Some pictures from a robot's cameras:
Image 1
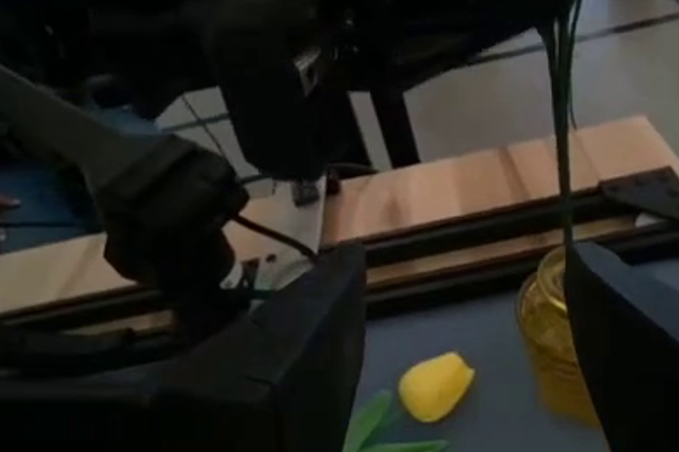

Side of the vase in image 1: right.
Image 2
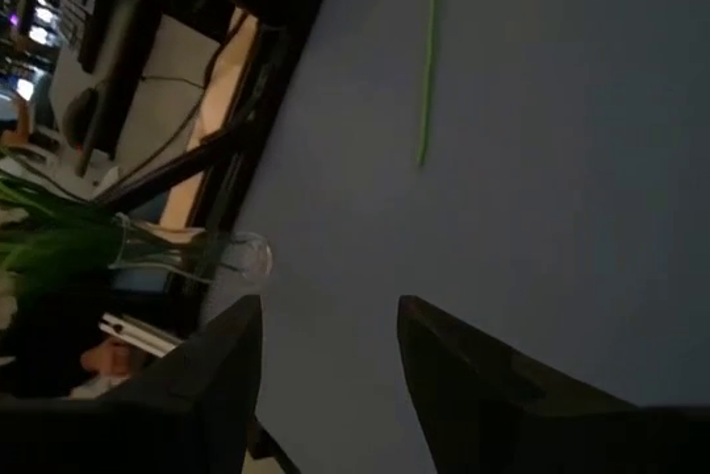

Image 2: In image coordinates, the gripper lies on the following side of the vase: right.
